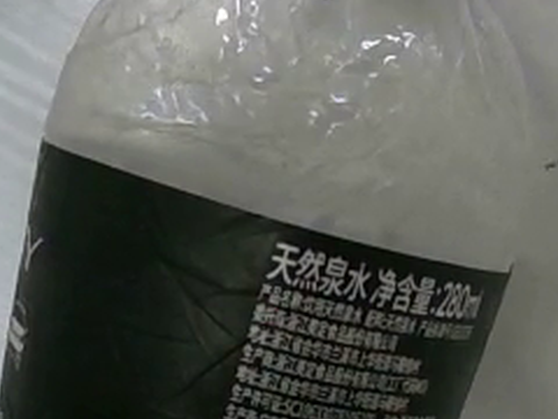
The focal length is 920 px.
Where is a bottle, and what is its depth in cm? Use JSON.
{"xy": [282, 168], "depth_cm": 9.8}
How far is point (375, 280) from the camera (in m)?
0.102
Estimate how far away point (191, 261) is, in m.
0.100
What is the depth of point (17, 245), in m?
0.174
